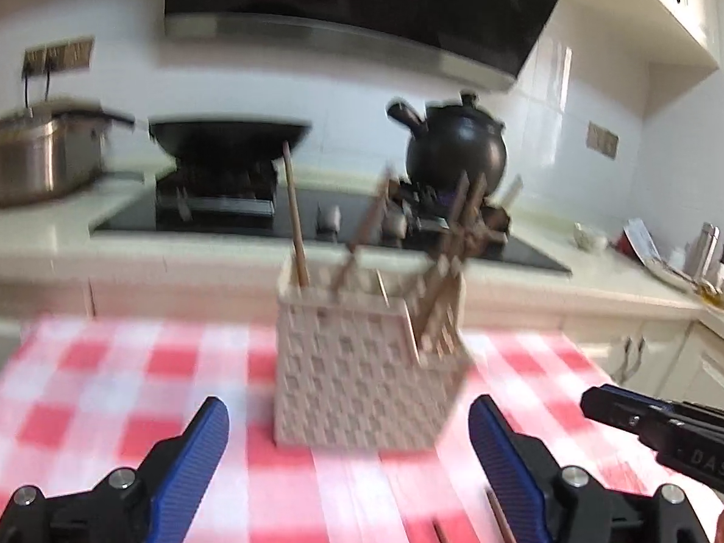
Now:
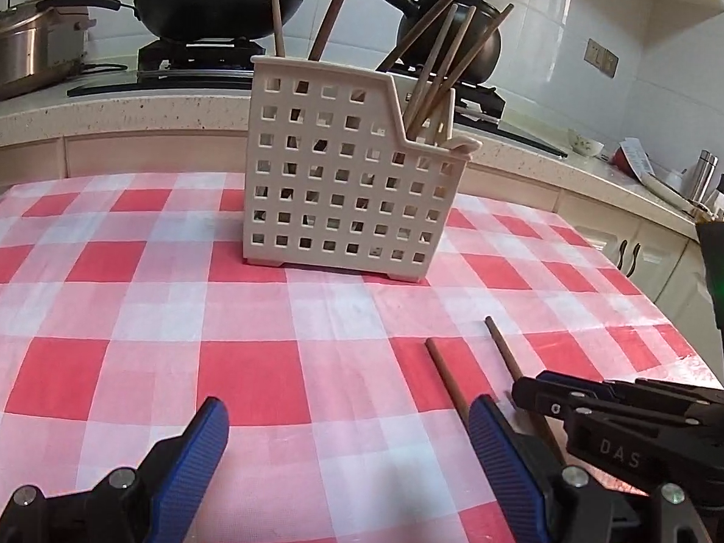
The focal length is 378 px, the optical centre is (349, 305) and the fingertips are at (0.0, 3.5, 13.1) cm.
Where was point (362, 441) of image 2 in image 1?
out of view
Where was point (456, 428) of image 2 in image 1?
out of view
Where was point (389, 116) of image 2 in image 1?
[402, 341]
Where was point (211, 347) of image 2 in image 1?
[257, 534]
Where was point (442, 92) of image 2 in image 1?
[451, 278]
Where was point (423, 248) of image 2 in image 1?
[432, 434]
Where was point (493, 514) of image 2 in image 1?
out of view
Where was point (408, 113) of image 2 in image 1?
[420, 307]
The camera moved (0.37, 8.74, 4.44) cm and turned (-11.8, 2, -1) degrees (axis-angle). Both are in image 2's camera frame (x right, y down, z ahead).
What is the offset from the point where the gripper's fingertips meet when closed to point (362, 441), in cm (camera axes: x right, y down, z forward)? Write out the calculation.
Match in image 1: out of view, so can't triangulate
Depth ≈ 17.2 cm
Right of the camera ≈ 0.7 cm
Down from the camera ≈ 6.5 cm
From the fingertips = (right, down, depth) - fingertips = (0.7, 6.5, 17.2) - (0.0, 3.5, 13.1) = (0.7, 3.0, 4.1) cm
Between the fingers? no
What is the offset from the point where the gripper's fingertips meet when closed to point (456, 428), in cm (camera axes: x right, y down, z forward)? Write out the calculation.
Match in image 1: out of view, so can't triangulate
Depth ≈ 18.6 cm
Right of the camera ≈ 5.7 cm
Down from the camera ≈ 6.5 cm
From the fingertips = (right, down, depth) - fingertips = (5.7, 6.5, 18.6) - (0.0, 3.5, 13.1) = (5.7, 3.0, 5.5) cm
Between the fingers? no
